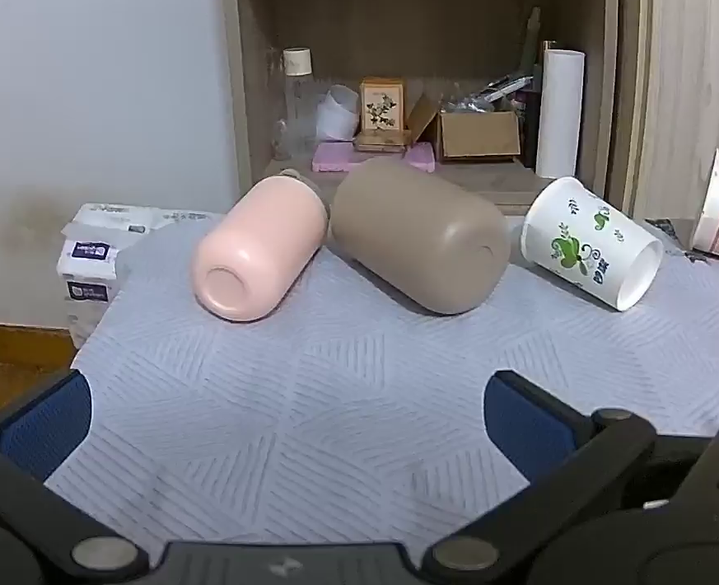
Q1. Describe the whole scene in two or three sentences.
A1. Two rounded containers, one pink and one taupe, lie on a pale textured cloth beside a white paper cup with a green design. Behind them is an open wooden shelf holding a clear bottle, a cardboard box and other small items. The dark jaws of a gripper with blue pads reach in from the bottom of the view.

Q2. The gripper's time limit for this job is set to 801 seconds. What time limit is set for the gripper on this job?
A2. The time limit is 801 seconds.

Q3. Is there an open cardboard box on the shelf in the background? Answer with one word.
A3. Yes

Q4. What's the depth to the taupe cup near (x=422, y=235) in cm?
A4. 35 centimeters

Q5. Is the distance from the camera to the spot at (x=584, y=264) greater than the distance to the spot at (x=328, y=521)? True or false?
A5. true

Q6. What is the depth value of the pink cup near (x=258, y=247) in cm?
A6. 35 centimeters

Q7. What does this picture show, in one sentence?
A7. A gripper faces a cloth-covered surface where a pink container, a taupe container and a white paper cup lie on their sides.

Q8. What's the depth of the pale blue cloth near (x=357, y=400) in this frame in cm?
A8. 31 centimeters

